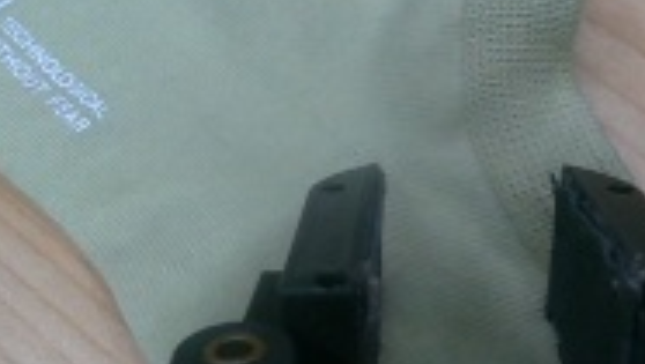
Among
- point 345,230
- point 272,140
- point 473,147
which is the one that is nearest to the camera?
point 345,230

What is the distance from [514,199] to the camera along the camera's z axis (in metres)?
0.10

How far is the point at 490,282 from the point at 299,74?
54 millimetres

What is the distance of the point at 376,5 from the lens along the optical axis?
0.443ft

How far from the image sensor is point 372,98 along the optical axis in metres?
0.13

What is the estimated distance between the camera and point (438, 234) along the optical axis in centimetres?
9.7

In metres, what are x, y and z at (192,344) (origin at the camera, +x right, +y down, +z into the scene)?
(-0.012, 0.015, 0.070)

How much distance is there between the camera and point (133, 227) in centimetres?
12.1

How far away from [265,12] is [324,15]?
0.42 inches

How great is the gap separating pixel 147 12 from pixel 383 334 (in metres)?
0.08

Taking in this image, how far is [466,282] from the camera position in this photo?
0.09 m

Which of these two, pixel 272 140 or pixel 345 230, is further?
pixel 272 140

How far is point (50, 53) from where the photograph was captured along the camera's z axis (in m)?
0.14

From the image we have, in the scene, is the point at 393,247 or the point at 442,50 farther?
the point at 442,50

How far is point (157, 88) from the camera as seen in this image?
132mm

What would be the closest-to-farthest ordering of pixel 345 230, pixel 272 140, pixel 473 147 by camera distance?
pixel 345 230 < pixel 473 147 < pixel 272 140

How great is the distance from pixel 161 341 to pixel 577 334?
6.1cm

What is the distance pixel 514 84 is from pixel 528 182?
20 mm

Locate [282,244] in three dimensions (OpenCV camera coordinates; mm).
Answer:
(-5, 9, 110)

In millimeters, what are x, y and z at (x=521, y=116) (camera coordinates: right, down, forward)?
(29, -9, 106)

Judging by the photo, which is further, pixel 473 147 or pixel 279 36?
pixel 279 36

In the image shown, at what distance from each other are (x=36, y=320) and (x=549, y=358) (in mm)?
75

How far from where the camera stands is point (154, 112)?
130 millimetres
